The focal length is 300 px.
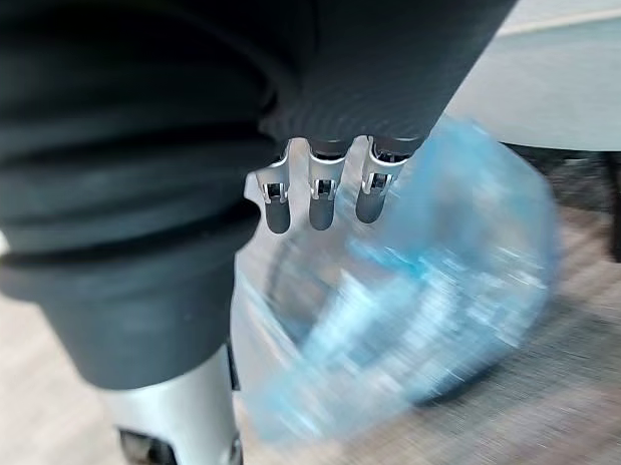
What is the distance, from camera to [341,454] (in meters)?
0.38

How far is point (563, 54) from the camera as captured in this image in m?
0.24

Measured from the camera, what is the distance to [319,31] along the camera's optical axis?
0.05 m

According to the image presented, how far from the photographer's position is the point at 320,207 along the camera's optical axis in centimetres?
17.1

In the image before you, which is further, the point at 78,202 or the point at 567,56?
the point at 567,56

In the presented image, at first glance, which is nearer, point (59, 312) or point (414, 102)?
point (59, 312)

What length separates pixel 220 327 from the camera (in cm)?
7.1

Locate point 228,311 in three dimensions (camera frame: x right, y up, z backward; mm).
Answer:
(-20, -19, -72)

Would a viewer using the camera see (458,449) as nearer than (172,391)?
No

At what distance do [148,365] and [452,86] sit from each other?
0.303 feet

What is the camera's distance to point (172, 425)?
0.07 metres

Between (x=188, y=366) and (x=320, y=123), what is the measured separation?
6.5 cm

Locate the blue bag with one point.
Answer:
[462, 292]

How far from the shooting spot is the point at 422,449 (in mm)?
347

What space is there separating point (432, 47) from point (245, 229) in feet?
0.17

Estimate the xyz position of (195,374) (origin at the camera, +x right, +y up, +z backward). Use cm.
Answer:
(-2.8, -3.4, -7.0)

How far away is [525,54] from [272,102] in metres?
0.29

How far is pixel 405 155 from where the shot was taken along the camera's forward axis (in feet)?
0.41
